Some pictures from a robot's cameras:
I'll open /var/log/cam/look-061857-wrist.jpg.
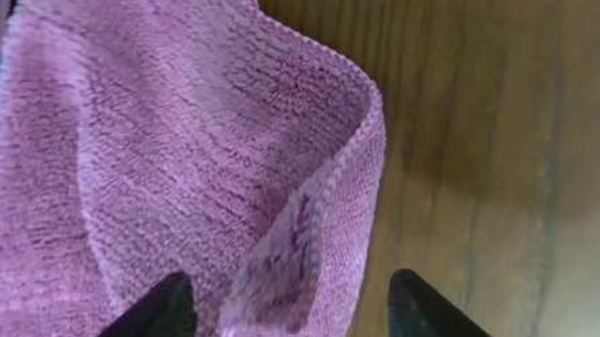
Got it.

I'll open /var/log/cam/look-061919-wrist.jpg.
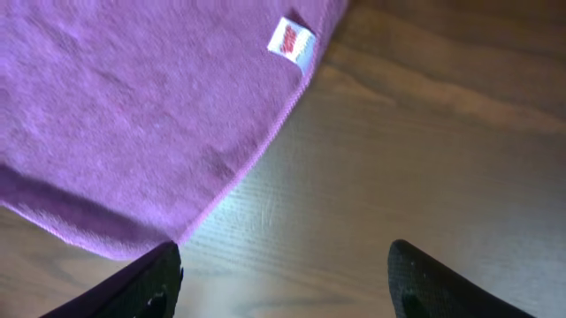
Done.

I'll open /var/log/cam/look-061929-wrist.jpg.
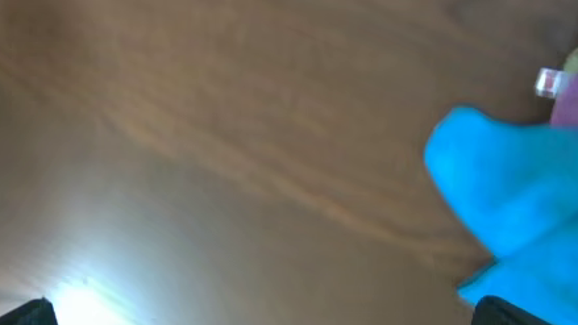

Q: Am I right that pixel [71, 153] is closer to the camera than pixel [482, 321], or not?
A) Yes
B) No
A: B)
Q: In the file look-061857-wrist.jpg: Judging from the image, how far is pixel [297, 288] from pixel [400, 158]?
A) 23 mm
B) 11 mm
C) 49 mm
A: C)
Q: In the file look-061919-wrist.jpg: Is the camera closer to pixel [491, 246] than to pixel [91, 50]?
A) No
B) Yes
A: A)
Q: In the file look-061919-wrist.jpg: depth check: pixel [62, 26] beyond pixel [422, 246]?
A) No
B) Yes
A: A)
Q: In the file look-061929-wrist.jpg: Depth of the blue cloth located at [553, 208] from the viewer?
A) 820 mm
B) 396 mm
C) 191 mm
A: B)
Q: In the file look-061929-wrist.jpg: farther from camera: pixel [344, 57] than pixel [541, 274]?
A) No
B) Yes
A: B)
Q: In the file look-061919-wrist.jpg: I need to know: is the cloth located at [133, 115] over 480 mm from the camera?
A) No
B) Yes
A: A)
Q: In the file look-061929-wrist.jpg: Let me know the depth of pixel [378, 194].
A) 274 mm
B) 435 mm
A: B)
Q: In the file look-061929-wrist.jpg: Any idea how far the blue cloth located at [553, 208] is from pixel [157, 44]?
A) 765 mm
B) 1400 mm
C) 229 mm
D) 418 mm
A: D)
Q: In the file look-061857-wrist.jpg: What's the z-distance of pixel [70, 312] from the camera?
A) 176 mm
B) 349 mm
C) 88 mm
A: A)
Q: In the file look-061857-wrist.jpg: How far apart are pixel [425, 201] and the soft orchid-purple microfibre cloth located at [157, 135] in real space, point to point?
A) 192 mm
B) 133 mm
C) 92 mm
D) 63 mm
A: C)
